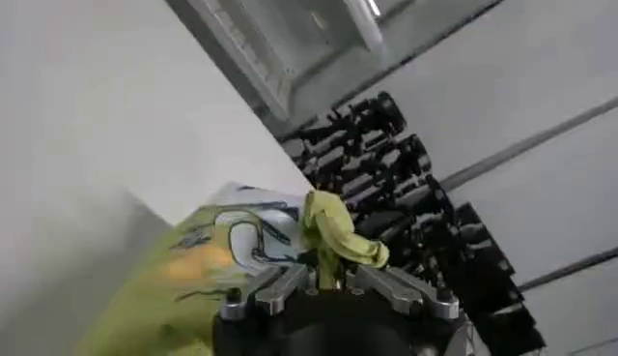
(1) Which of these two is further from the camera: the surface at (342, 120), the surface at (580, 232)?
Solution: the surface at (580, 232)
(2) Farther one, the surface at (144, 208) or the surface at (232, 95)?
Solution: the surface at (232, 95)
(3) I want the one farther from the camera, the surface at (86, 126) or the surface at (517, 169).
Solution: the surface at (517, 169)
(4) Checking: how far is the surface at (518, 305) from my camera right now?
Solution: 1.86m
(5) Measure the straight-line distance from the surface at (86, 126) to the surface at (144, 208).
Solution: 0.08m
